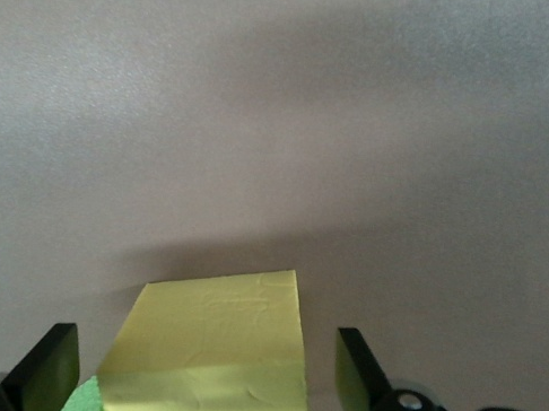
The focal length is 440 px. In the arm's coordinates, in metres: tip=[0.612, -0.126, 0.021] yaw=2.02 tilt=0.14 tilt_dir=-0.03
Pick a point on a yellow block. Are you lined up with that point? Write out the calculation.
Yellow block: pixel (202, 368)
Spot straight below the gripper: (207, 349)
Error right in the image ≈ 0.003 m
Error up in the image ≈ 0.015 m, after correcting for the viewing angle (in raw pixels, the point is below the landing spot)
Image right, in the arm's axes = (cos(yaw), sin(yaw)) = (cos(2.02), sin(2.02)) = (-0.434, 0.901)
Image up, in the arm's axes = (-sin(yaw), cos(yaw)) = (-0.901, -0.434)
Move = error right × image right + error up × image up = 0.003 × (-0.434, 0.901) + 0.015 × (-0.901, -0.434) = (-0.015, -0.004) m
New position = tip + move = (0.612, -0.126) + (-0.015, -0.004) = (0.597, -0.130) m
Length of the move = √((-0.015)² + (-0.004)²) = 0.016 m
Lined up (within 0.02 m)? 0.016 < 0.02, so yes
